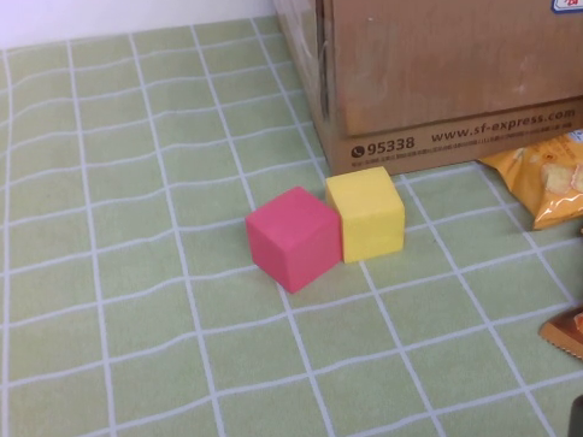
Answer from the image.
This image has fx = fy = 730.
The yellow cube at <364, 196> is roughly 3.5 cm across.
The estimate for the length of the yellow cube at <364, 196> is 5.0 cm.
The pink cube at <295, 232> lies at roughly 38.9 cm from the camera.
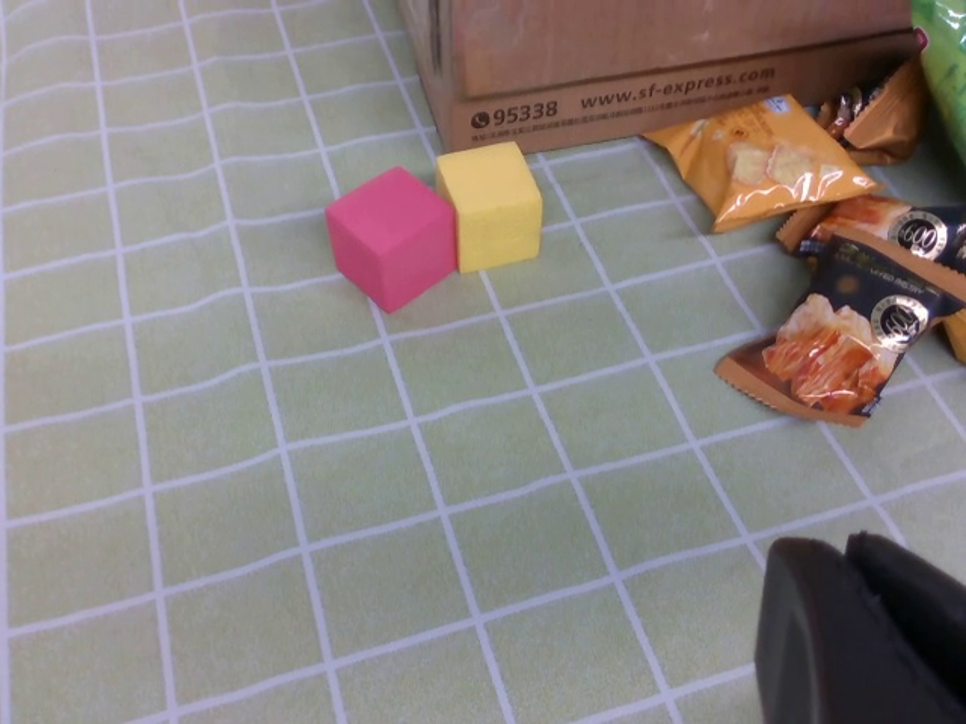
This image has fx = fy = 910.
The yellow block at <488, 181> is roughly 3.5 cm across.
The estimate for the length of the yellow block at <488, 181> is 5.0 cm.
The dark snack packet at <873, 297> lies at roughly 35.2 cm from the camera.
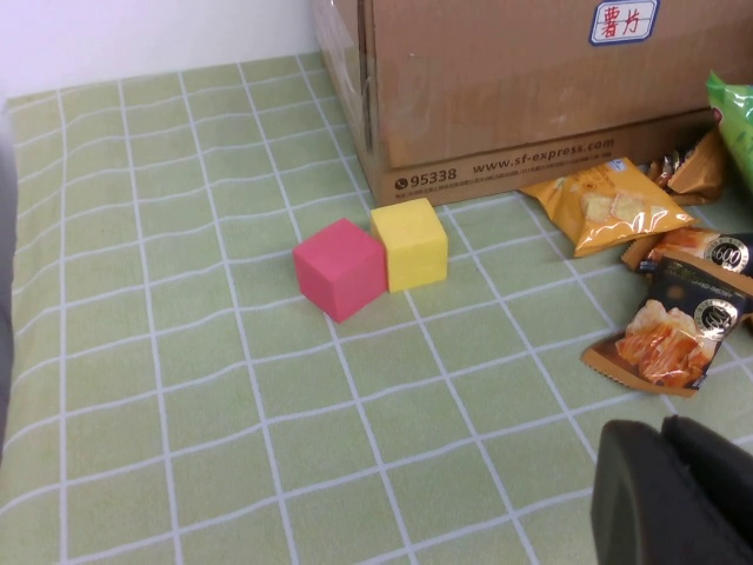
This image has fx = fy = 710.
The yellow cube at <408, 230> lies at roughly 40.7 cm from the camera.
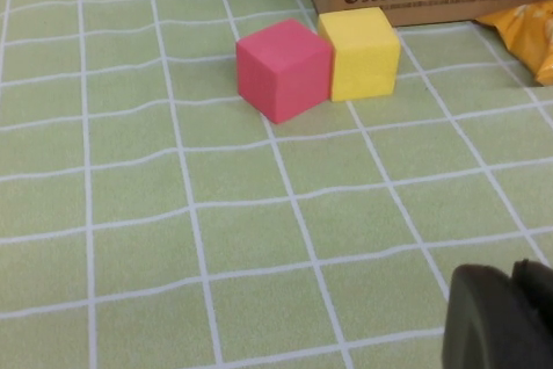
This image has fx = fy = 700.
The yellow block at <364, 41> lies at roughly 37.7 cm from the camera.
